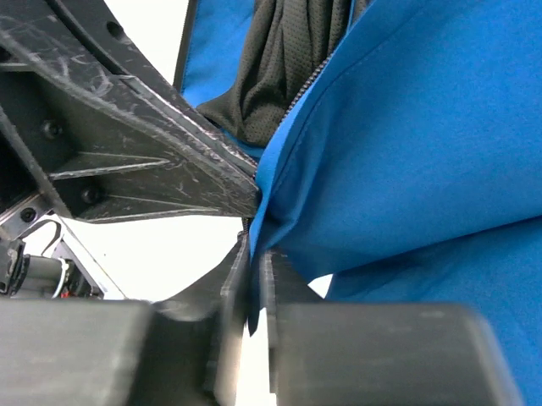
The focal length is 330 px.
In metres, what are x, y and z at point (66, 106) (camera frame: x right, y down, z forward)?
(-0.073, -0.036, 0.117)

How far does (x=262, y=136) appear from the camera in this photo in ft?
0.710

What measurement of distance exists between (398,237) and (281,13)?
0.554 ft

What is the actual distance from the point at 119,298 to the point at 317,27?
36.1cm

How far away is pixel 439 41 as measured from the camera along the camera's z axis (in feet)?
0.394

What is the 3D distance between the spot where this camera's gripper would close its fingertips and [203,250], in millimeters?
187

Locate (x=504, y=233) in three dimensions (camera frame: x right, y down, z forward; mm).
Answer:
(99, 11, 139)

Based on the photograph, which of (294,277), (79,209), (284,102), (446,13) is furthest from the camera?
(284,102)

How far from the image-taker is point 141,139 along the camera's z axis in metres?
0.118

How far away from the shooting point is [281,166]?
0.127 meters

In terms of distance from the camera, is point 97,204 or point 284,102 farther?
point 284,102

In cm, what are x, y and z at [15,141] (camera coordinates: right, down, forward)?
(-9.1, -2.4, 11.6)

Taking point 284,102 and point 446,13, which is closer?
point 446,13

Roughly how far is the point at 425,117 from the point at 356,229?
5.0 centimetres

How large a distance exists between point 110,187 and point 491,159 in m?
0.148

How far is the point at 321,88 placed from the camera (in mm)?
126

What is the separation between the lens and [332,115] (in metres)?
0.133

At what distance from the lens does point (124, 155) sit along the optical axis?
12.5 centimetres

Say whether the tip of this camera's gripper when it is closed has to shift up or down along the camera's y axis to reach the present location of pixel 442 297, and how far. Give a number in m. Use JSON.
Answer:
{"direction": "down", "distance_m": 0.022}

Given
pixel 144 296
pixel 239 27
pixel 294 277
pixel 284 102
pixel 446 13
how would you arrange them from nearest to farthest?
pixel 294 277 → pixel 446 13 → pixel 284 102 → pixel 239 27 → pixel 144 296

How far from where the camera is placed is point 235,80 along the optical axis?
0.815 feet

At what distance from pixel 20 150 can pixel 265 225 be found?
94mm

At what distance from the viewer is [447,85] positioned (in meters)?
0.121

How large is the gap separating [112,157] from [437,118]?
0.124 m

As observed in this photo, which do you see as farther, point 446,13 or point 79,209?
point 79,209

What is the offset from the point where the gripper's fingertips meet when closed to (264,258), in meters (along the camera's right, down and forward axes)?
(0.004, 0.001, -0.036)

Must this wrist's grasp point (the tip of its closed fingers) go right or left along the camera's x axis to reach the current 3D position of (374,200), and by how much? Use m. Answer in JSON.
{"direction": "right", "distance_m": 0.047}
